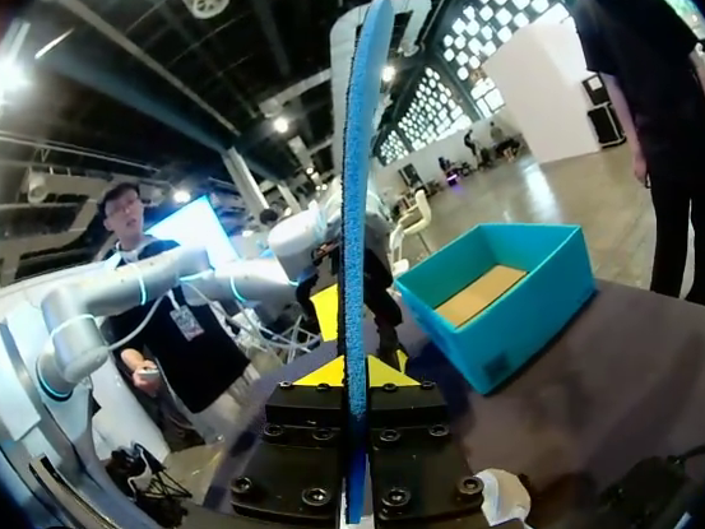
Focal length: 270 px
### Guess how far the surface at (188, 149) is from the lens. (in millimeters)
5466 mm

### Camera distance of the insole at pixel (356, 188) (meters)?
0.076 m

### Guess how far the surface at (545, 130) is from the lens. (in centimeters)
405.5 cm

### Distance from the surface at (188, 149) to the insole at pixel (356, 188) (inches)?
292.3 in

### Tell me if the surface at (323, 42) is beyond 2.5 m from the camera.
yes

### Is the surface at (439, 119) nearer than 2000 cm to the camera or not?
yes

